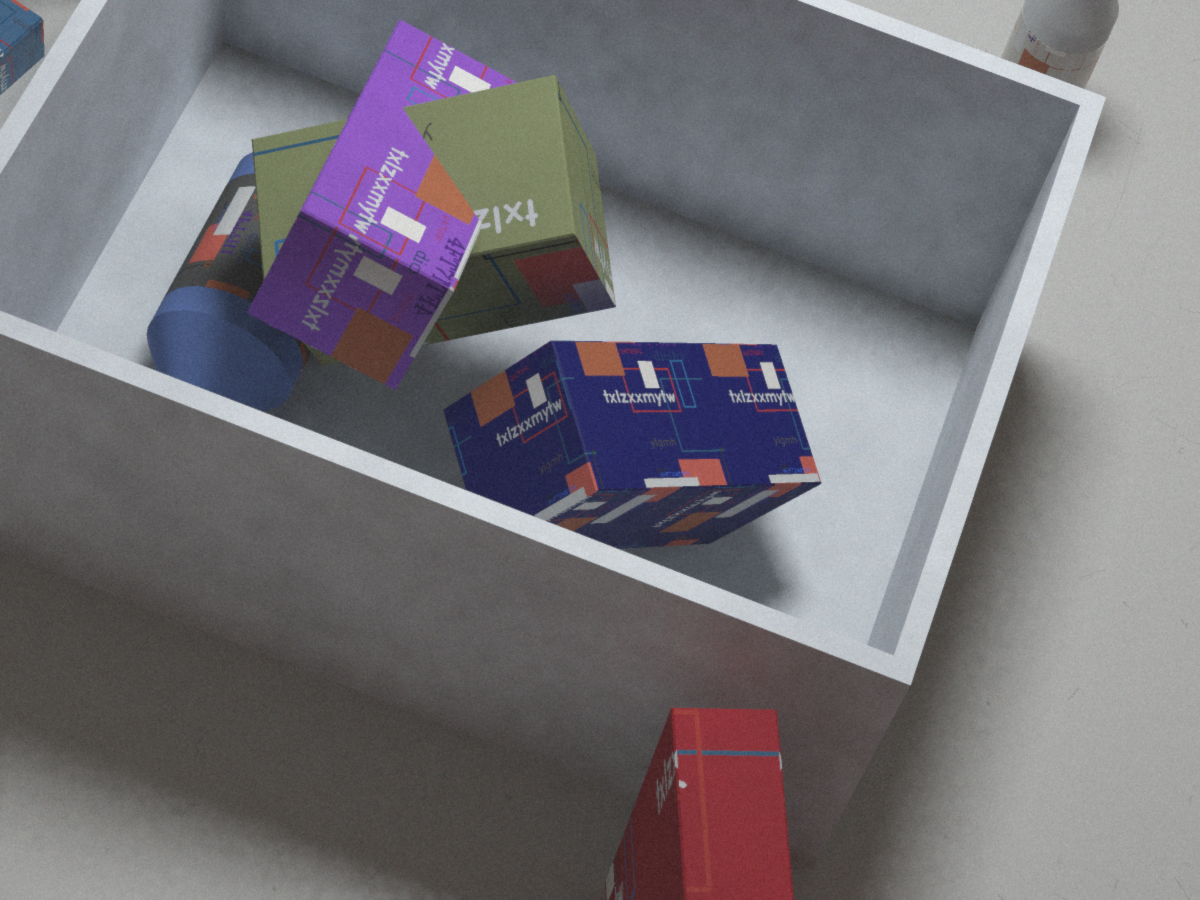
Q1. Give the 3D distance separating the box seen at (637, 439) and the spot at pixel (974, 150). Round it. Don't use digits.
A1. twenty-two centimetres

Q2. How far off is the box seen at (637, 439) from whoever took this picture? Round it. Don't use digits.
A2. one hundred twelve centimetres

Q3. Quick one: depth of the spot at pixel (729, 690)? Round it. Don't use digits.
A3. one hundred seven centimetres

Q4. quick q: the spot at pixel (916, 579) under 140 centimetres from the cam?
A4. yes

Q5. In this picture, how far from the camera is the spot at pixel (974, 150)? Round it. Don't use digits.
A5. one hundred twenty-two centimetres

Q6. Need depth of the spot at pixel (128, 879) from the camera. Round it. Don't use digits.
A6. one hundred twelve centimetres

